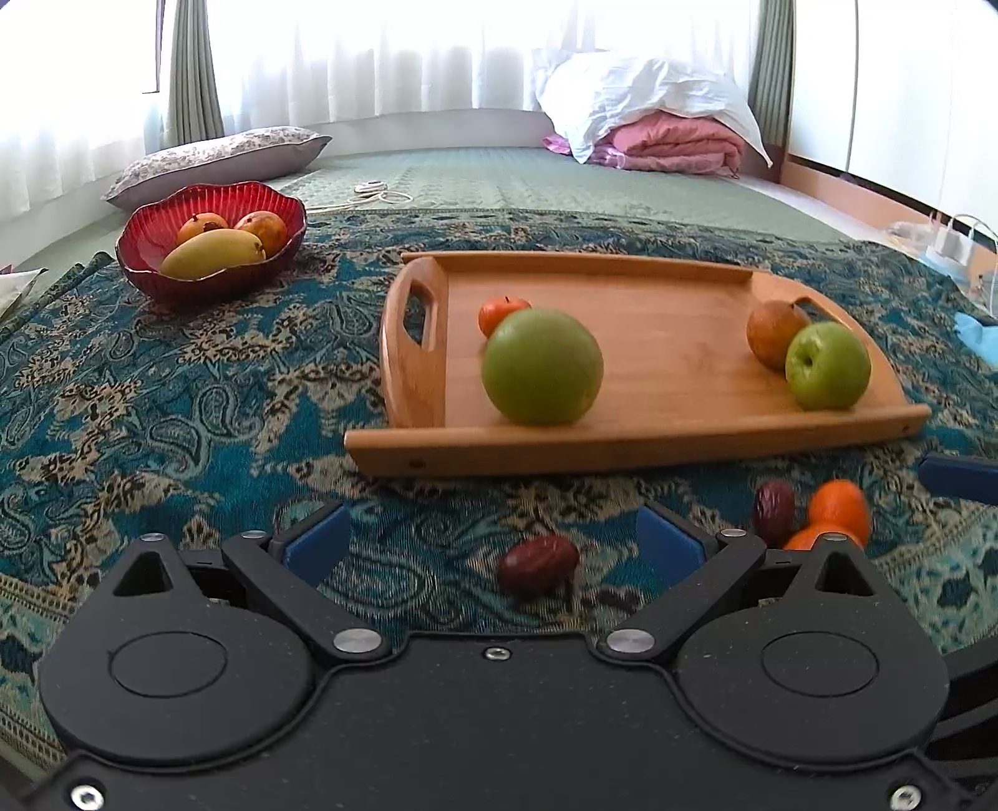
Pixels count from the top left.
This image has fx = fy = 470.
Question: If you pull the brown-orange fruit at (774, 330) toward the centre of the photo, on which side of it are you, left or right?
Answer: Left.

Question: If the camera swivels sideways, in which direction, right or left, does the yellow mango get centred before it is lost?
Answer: Left.

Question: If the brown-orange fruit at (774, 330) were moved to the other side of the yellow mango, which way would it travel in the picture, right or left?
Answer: Left.

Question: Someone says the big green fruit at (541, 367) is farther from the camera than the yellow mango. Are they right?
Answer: No.

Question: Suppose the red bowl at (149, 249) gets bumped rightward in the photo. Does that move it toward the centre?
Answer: Yes.

